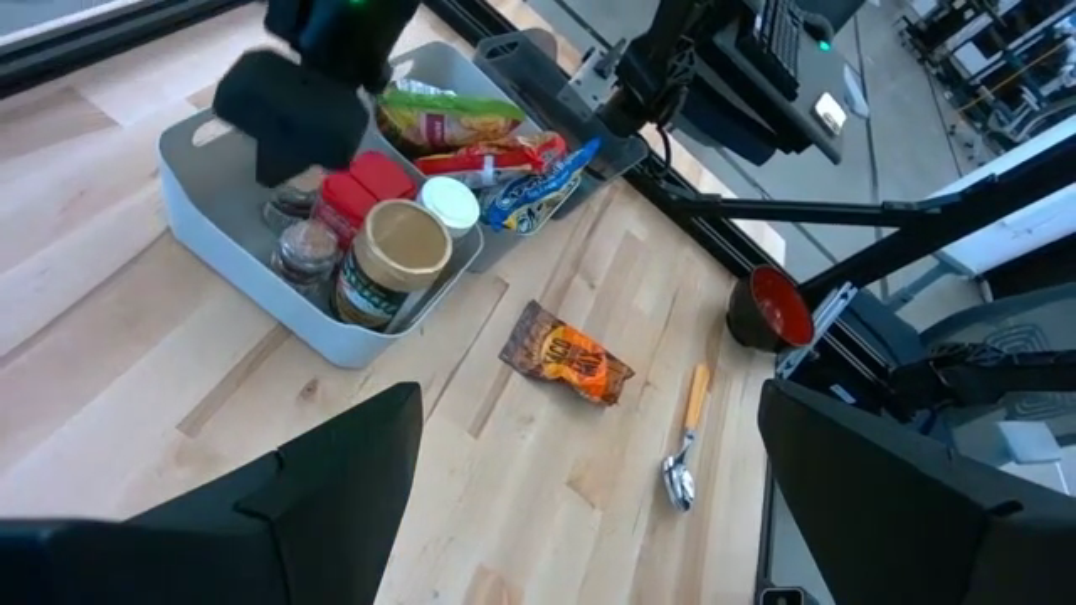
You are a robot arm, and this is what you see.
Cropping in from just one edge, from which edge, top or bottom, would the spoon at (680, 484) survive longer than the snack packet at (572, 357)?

top

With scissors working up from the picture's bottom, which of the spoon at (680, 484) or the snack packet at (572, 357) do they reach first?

the spoon

